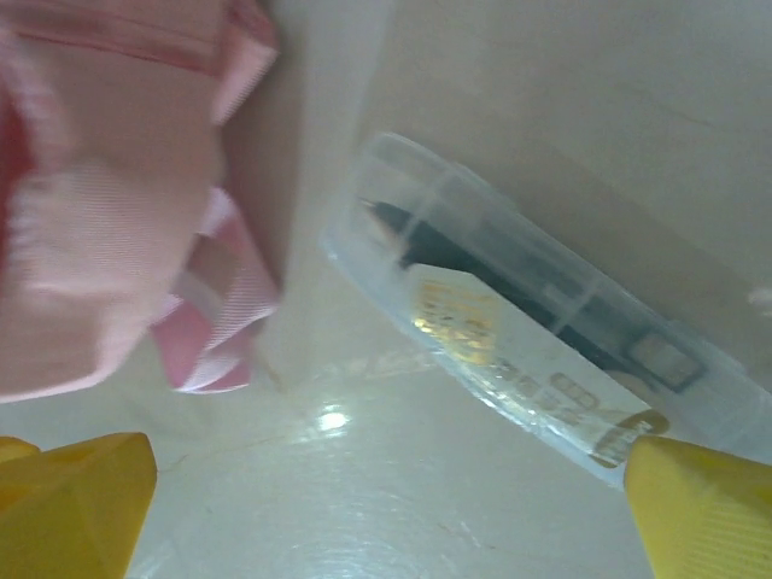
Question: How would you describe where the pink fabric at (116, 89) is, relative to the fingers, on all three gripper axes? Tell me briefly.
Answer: Should be 2.3 inches to the left, 2.6 inches up and 1.5 inches forward.

